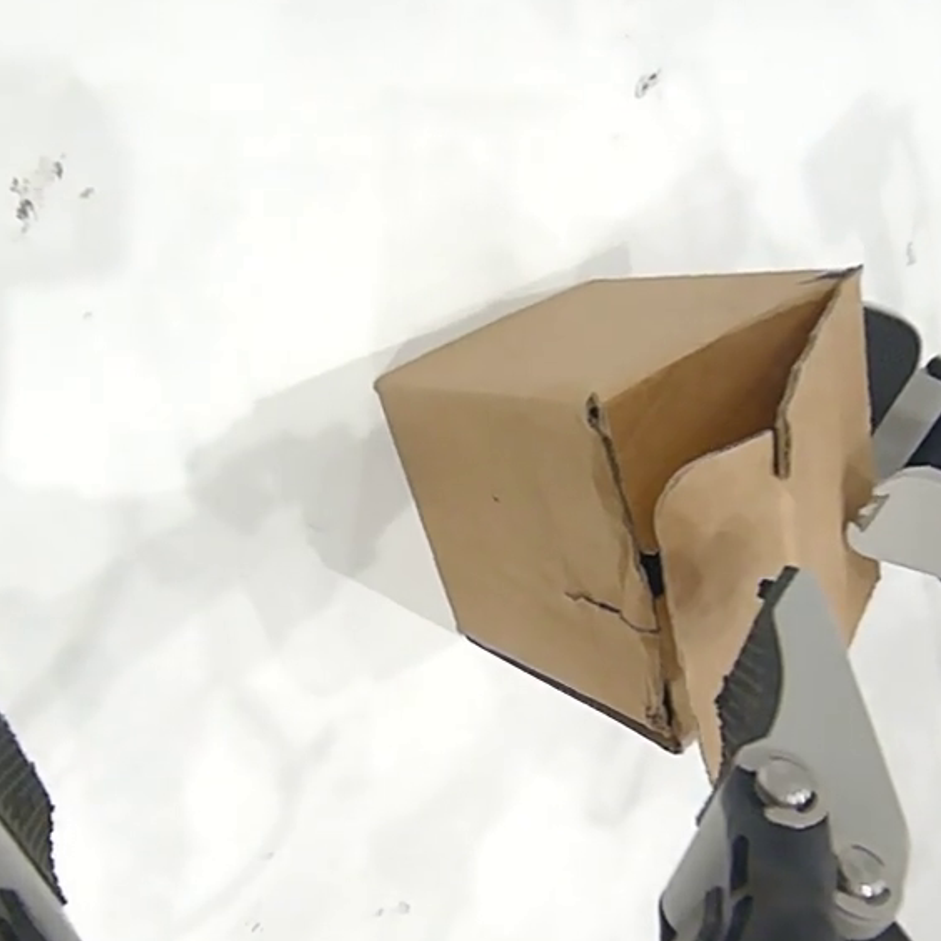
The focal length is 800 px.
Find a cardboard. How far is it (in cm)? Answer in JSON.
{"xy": [619, 454], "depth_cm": 14.2}
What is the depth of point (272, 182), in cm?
18.1
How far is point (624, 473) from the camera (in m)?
0.143
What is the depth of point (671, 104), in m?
0.235
